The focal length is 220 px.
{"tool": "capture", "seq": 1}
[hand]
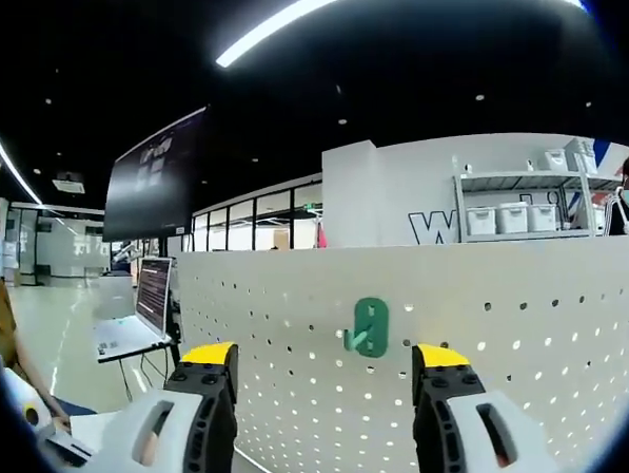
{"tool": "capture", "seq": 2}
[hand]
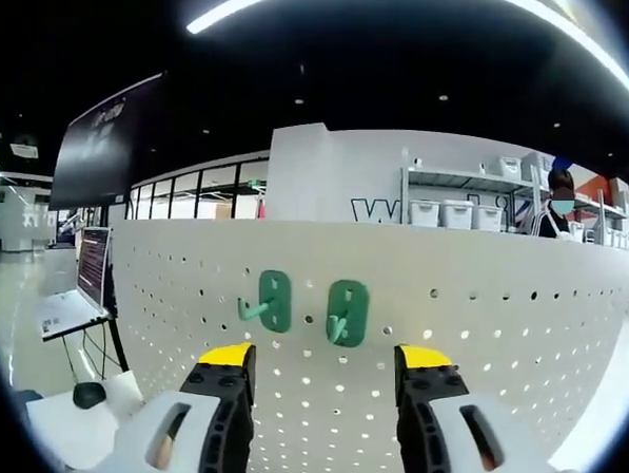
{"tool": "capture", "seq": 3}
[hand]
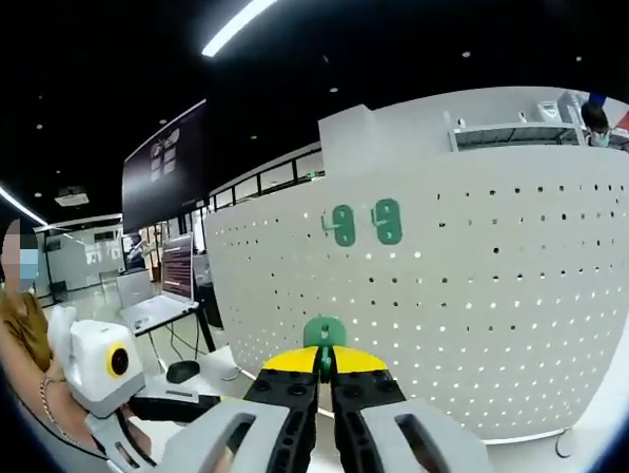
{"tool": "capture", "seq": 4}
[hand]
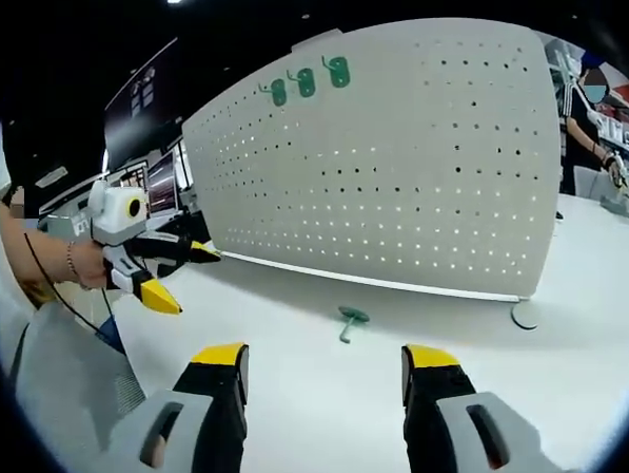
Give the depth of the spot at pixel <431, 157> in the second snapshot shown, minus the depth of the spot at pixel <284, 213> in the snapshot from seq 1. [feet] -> -6.1 ft.
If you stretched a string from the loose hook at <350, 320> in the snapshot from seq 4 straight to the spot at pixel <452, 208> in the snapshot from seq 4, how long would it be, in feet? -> 0.6 ft.
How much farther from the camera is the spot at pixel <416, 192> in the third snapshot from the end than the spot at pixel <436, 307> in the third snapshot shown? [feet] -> 6.8 ft.
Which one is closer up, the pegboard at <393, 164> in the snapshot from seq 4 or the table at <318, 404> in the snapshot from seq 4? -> The table.
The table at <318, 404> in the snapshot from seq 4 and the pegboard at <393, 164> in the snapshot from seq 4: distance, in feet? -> 0.9 ft.
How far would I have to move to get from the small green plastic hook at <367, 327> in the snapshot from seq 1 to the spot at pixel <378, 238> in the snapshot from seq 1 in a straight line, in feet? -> 8.2 ft.
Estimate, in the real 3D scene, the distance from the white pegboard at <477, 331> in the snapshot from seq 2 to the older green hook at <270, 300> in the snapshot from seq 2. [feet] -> 0.5 ft.
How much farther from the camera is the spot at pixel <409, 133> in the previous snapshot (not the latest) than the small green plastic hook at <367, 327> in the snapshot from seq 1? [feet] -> 7.1 ft.
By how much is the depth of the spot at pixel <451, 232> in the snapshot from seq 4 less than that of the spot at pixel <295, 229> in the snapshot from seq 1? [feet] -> 12.0 ft.
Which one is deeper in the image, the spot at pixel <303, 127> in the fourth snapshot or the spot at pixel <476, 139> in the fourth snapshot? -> The spot at pixel <303, 127> in the fourth snapshot.
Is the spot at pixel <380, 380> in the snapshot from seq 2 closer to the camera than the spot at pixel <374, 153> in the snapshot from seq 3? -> Yes.
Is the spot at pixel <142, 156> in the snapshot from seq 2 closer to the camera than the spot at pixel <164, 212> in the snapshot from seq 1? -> No.
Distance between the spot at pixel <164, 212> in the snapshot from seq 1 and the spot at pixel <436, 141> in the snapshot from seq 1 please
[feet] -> 9.2 ft.
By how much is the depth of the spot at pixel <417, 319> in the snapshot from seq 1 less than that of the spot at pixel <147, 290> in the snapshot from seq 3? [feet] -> 10.9 ft.
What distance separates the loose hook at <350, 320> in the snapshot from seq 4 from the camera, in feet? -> 0.9 ft.
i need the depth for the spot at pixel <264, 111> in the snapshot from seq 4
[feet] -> 1.0 ft.
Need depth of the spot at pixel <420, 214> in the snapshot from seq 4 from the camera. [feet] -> 0.8 ft.
